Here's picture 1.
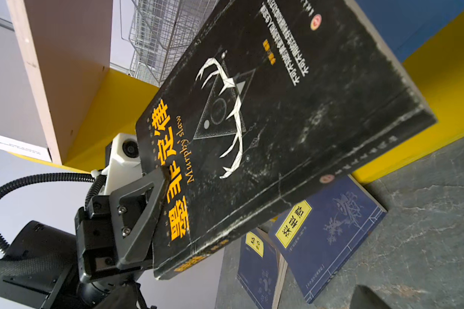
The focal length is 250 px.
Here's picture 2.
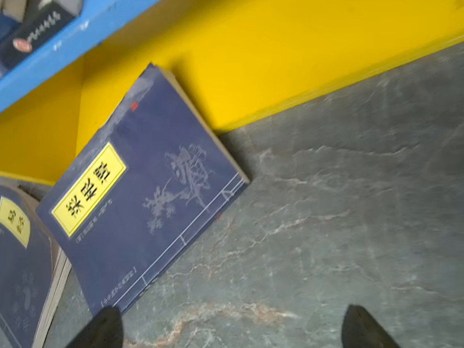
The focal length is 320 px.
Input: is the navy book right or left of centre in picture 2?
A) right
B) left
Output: B
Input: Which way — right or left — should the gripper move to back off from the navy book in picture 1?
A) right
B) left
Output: B
